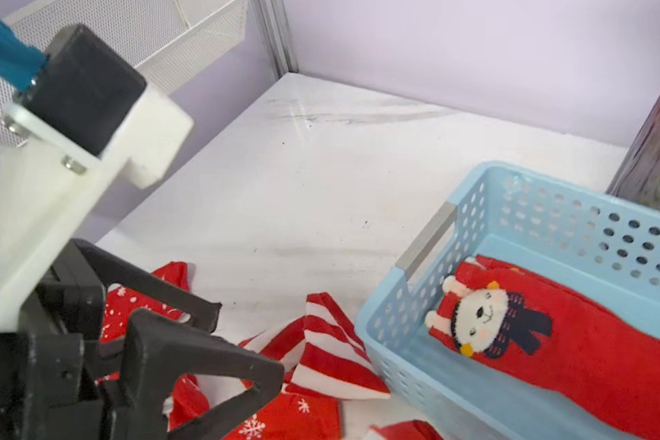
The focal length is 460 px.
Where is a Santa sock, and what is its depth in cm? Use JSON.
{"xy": [529, 328], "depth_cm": 38.5}
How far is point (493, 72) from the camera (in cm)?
58.8
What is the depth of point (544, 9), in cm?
50.9
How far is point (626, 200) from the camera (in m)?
0.39
